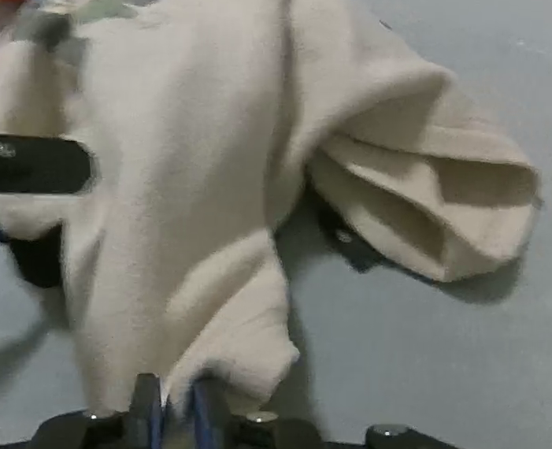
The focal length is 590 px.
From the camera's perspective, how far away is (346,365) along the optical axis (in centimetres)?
20.6

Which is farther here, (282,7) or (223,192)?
(282,7)

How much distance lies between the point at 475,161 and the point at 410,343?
8.3 centimetres

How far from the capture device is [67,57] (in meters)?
0.247

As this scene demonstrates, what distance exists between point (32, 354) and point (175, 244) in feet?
0.314

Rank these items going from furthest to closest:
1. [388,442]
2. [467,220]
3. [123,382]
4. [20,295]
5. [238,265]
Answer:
[20,295] > [467,220] > [238,265] > [123,382] > [388,442]

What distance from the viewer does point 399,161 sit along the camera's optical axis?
23.4cm

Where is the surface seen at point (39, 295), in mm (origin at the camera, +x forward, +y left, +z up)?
(254, 108, -33)

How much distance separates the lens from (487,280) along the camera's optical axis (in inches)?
8.59

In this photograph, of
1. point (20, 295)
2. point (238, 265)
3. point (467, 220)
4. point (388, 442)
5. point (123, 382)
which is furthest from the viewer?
point (20, 295)

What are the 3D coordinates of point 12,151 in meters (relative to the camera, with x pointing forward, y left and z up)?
(0.151, 0.072, 0.021)

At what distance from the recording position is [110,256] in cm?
18.3

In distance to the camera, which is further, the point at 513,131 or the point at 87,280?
the point at 513,131

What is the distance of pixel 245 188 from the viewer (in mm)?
206

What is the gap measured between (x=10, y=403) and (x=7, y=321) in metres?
0.045

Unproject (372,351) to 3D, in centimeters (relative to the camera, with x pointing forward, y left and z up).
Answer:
(20.8, -3.6, -4.5)

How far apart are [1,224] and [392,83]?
16.6cm

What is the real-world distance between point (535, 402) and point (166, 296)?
132mm

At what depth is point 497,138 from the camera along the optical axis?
0.230 metres

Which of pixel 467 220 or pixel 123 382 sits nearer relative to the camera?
pixel 123 382

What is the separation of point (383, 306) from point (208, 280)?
7.0 centimetres

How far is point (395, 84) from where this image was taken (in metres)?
0.228

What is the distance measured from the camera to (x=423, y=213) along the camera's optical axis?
0.225 meters
